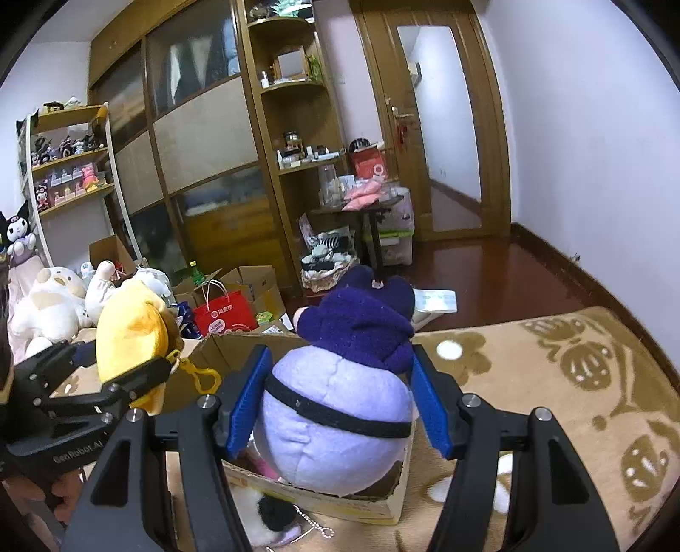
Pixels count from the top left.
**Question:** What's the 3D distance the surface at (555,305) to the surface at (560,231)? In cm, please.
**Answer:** 49.2

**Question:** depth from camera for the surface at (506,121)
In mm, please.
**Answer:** 1304

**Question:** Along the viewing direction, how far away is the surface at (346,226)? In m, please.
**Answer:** 1.490

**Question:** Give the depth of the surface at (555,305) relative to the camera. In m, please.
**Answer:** 0.952

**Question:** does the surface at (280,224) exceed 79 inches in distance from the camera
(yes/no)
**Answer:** No

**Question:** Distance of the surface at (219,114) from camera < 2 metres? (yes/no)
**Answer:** Yes

